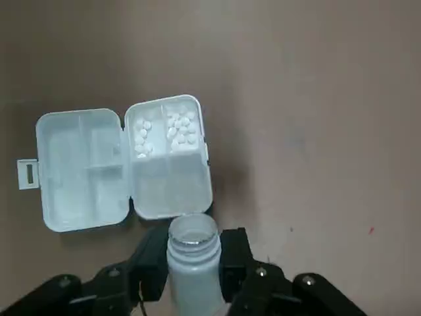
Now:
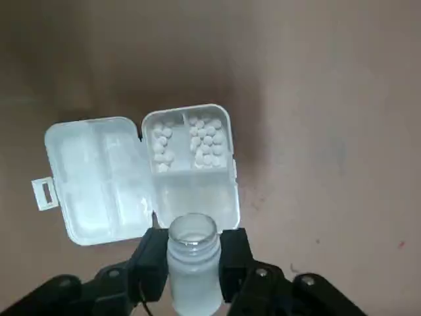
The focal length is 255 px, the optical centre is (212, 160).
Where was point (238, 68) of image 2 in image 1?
[209, 74]
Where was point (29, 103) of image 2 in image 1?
[25, 102]
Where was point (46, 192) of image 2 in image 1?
[29, 173]
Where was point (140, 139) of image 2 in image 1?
[122, 129]
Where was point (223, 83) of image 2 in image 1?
[196, 86]
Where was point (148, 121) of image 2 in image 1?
[131, 114]
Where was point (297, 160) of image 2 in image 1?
[263, 152]
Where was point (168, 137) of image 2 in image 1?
[147, 130]
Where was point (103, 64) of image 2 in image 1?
[96, 71]
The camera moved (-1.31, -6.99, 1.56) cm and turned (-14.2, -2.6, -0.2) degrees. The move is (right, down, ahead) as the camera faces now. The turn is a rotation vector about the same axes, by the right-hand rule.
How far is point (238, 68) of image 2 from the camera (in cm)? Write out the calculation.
In image 1: (209, 74)
Lens distortion: small
Corrected for the turn = (209, 74) rotated by (14.2, 2.6, 0.2) degrees = (221, -5)
Disparity in y = -5 - 68 = -73 px
Pixels from centre = -5 - 160 = -165 px
Depth = (focal length * move down - pixels from centre * move ahead) / disparity = (255 * (-6.99) - (-165) * 1.56) / (-73) = (-1782.45 - (-257.4)) / (-73) = -1525.05 / (-73) = 20.9 cm
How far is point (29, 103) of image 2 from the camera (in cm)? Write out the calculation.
In image 1: (25, 102)
Lens distortion: small
Corrected for the turn = (25, 102) rotated by (14.2, 2.6, 0.2) degrees = (26, 33)
Disparity in y = 33 - 103 = -70 px
Pixels from centre = 33 - 160 = -127 px
Depth = (focal length * move down - pixels from centre * move ahead) / disparity = (255 * (-6.99) - (-127) * 1.56) / (-70) = (-1782.45 - (-198.12)) / (-70) = -1584.33 / (-70) = 22.6 cm
